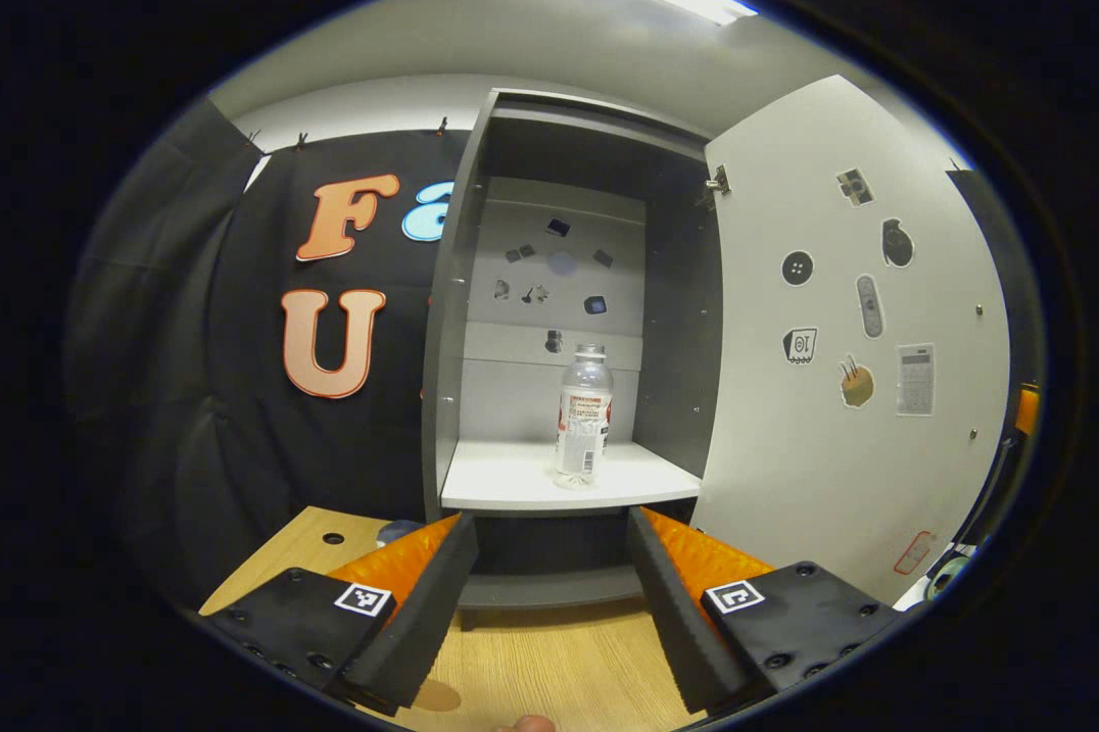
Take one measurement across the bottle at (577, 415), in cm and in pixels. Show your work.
Actual size ≈ 5.9 cm
Edges: (559, 414), (609, 418)
Apparent size = √((609 − 559)² + (418 − 414)²) = 50 px
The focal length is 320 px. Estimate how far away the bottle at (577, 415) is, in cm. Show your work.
Distance = focal length × actual size ÷ apparent size = 320 × 5.9 ÷ 50 = 37.8 cm
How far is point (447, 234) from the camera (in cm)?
28.9
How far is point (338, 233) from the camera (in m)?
0.67
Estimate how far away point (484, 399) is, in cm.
58.9
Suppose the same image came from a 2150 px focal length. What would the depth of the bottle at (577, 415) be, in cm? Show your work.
Distance = focal length × actual size ÷ apparent size = 2150 × 5.9 ÷ 50 = 253.7 cm
